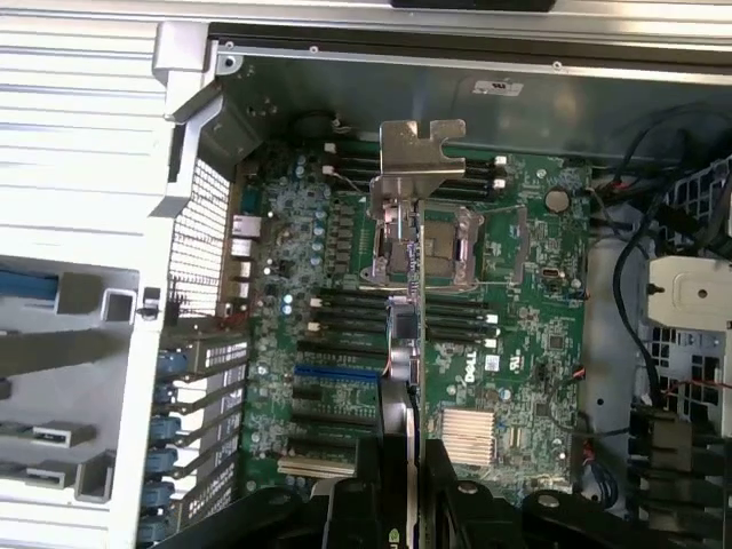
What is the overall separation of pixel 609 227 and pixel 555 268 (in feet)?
0.22

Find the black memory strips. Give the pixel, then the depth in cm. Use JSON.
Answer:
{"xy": [344, 299], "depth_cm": 39.4}

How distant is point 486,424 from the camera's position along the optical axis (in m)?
0.37

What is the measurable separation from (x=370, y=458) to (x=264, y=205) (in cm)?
32.0

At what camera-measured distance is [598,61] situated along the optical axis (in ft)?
0.81

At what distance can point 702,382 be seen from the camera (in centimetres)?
30.6

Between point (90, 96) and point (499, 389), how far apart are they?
479 millimetres

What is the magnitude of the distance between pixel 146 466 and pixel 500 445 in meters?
0.27

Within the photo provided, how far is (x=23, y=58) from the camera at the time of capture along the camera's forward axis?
449 mm

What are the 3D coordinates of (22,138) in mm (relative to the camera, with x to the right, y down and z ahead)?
(-344, -142, 447)

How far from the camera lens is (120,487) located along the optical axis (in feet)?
0.80

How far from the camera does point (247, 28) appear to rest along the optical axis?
0.26 metres

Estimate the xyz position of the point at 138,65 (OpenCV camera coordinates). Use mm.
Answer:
(-225, -213, 444)

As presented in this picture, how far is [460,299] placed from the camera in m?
0.39

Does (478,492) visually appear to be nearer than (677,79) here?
Yes

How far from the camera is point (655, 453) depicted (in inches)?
11.70

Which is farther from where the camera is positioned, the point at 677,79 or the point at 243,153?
the point at 243,153

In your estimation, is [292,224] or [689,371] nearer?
[689,371]
